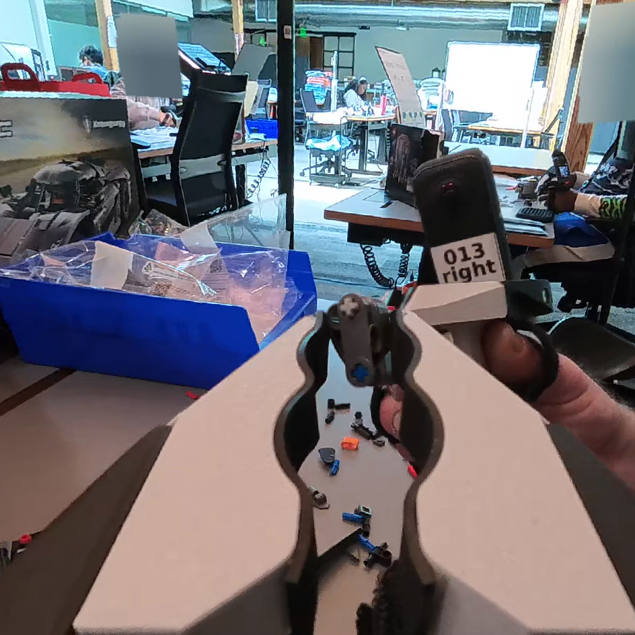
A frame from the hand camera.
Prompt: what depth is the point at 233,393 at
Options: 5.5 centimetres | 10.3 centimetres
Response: 10.3 centimetres

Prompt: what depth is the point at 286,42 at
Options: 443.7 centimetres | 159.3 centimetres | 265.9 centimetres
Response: 159.3 centimetres

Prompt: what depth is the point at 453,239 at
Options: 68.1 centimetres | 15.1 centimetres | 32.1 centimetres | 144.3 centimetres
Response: 32.1 centimetres

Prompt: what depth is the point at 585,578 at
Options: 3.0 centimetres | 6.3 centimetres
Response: 6.3 centimetres

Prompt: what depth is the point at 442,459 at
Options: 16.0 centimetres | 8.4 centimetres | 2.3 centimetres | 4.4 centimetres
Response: 8.4 centimetres

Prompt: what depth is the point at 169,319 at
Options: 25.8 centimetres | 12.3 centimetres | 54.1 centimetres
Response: 54.1 centimetres

